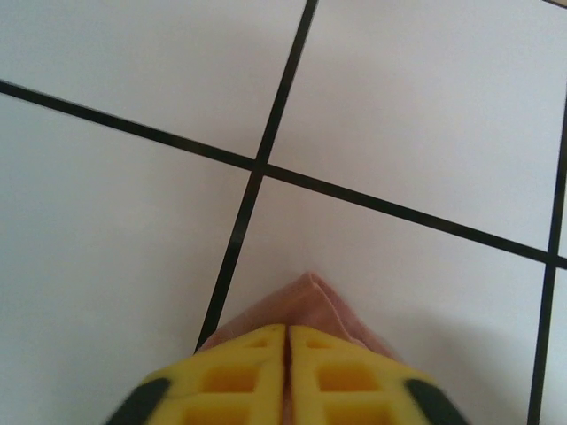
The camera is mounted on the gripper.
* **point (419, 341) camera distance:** 4.1 inches.
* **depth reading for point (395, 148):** 4.5 inches.
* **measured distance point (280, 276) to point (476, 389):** 2.6 inches.
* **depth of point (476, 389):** 4.1 inches.
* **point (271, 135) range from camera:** 4.3 inches.
